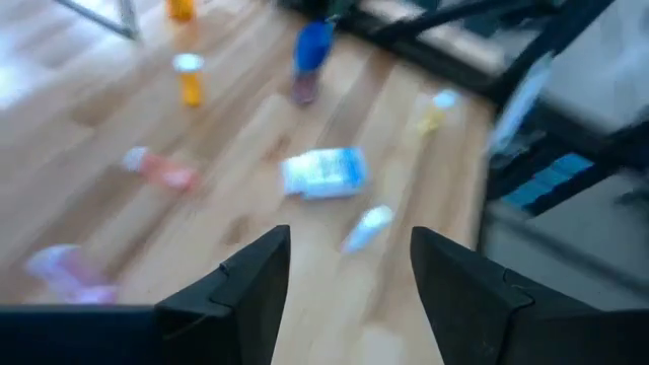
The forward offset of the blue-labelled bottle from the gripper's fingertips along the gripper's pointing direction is 24.6 cm.
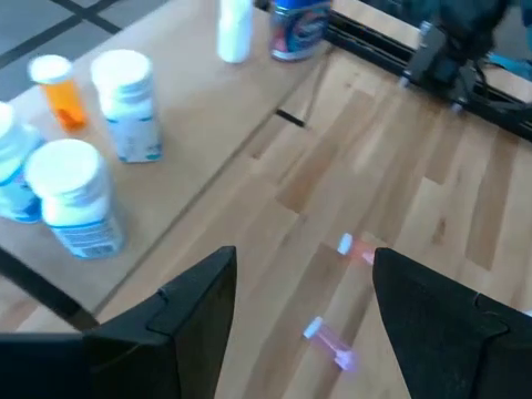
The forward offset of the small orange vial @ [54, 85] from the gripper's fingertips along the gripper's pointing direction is 19.6 cm.
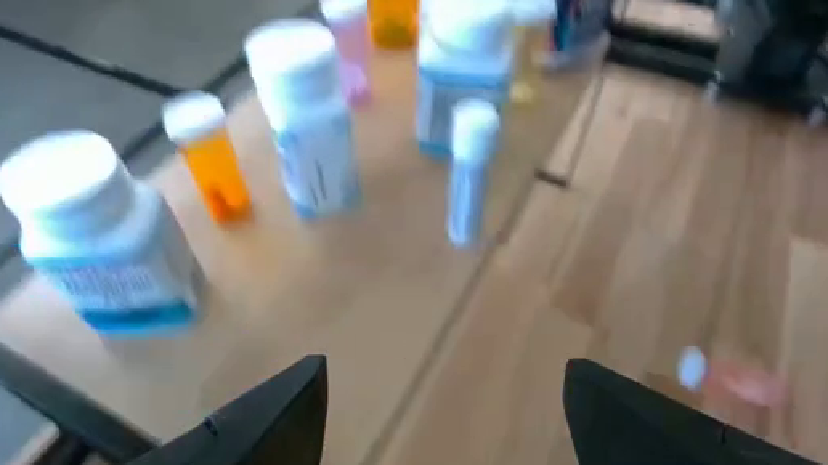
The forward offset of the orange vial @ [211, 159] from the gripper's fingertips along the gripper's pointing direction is 15.5 cm.
